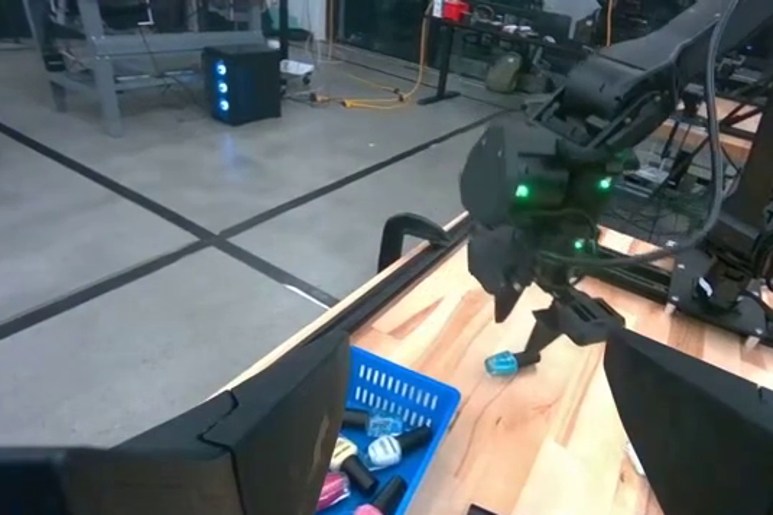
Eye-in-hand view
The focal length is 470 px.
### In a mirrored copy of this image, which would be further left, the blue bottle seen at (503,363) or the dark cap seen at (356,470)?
The blue bottle.

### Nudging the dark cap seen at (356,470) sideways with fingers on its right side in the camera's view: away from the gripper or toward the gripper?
Away from the gripper.

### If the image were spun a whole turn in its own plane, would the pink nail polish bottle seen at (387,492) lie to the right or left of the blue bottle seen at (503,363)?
Left.

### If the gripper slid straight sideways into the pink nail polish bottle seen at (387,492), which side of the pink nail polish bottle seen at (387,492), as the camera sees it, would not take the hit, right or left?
Left.

